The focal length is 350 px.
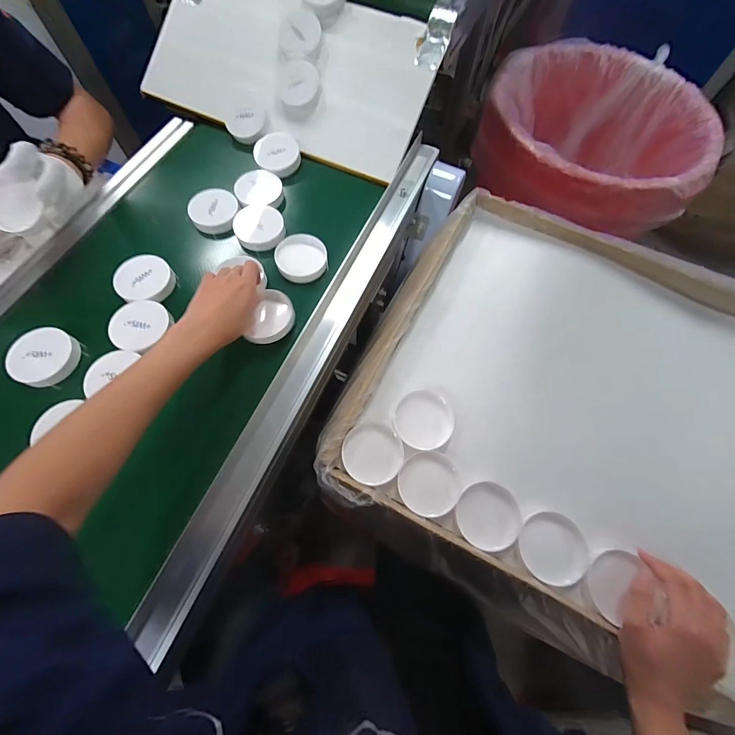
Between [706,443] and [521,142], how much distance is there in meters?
0.755

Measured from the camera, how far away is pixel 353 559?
39.66 inches

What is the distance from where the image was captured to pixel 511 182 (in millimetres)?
921

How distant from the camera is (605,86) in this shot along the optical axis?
1.067 meters

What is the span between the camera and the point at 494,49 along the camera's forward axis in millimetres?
1090

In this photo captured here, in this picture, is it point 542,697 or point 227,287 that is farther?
point 542,697

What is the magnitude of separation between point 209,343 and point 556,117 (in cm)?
134.0

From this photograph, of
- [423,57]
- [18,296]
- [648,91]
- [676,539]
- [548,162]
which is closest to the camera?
[676,539]

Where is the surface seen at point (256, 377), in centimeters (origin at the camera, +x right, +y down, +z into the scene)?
(-15.4, 1.4, 47.9)

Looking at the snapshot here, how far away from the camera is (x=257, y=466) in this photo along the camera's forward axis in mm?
426

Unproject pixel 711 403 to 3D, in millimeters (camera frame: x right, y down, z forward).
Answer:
(463, 49, 466)

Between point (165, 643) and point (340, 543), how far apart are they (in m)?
0.707

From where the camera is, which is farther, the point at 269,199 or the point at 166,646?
the point at 269,199

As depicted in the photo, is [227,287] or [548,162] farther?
[548,162]

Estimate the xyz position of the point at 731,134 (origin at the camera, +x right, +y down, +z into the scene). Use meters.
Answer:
(1.380, -0.882, 1.313)

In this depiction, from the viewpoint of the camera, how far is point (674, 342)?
0.472 meters

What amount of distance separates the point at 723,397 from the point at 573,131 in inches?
44.03

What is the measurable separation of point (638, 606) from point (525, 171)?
894 mm

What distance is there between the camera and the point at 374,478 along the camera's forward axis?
17.51 inches

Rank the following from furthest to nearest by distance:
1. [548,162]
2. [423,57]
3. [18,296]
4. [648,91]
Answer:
[648,91] → [548,162] → [423,57] → [18,296]

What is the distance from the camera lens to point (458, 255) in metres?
0.521

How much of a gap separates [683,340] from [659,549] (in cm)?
27.6

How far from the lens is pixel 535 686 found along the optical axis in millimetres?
838
